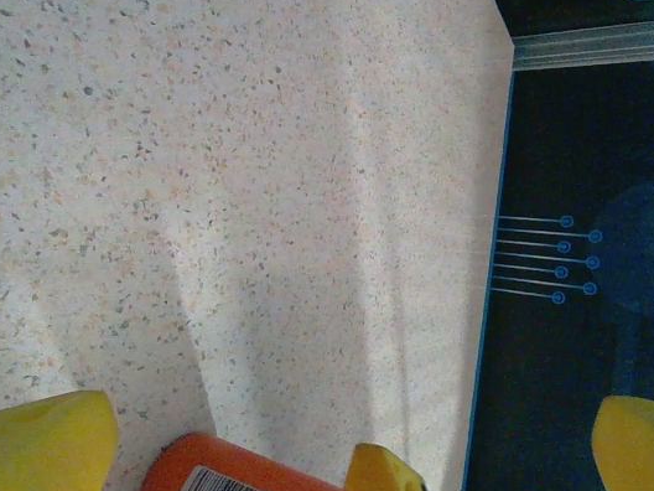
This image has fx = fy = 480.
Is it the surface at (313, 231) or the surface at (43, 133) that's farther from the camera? surface at (313, 231)
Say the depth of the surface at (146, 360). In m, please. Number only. 0.207
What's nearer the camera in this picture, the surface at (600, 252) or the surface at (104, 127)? surface at (104, 127)
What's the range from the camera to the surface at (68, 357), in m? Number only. 0.178
